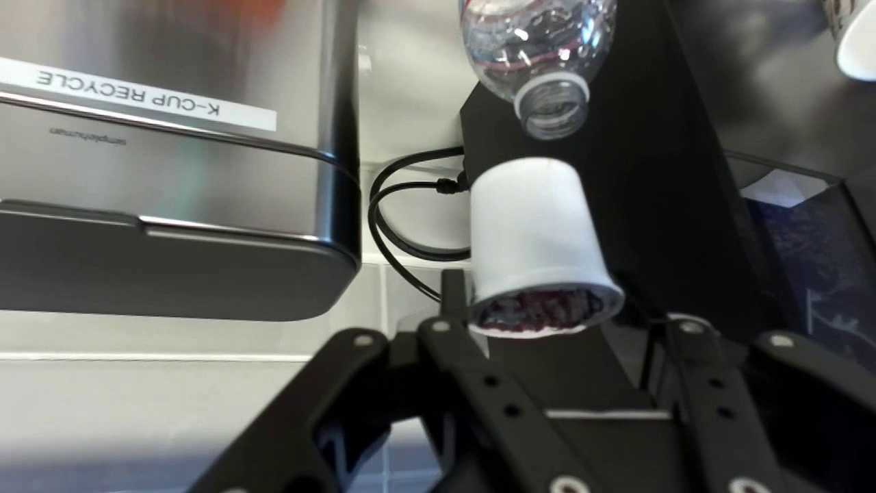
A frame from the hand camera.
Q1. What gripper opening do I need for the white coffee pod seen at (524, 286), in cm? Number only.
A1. 3.9

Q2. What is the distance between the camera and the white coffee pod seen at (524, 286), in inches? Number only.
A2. 5.5

